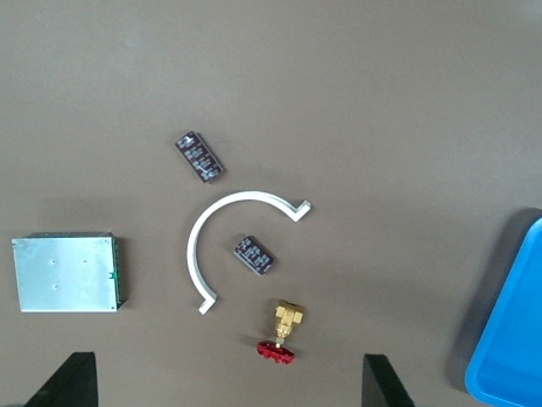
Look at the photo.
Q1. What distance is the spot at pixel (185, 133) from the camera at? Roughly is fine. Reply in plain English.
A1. From the viewpoint of this photo, the spot at pixel (185, 133) is 58 cm away.

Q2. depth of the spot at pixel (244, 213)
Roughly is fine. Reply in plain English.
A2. The spot at pixel (244, 213) sits 59 cm from the camera.

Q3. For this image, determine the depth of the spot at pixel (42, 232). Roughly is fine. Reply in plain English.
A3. The depth of the spot at pixel (42, 232) is 60 cm.

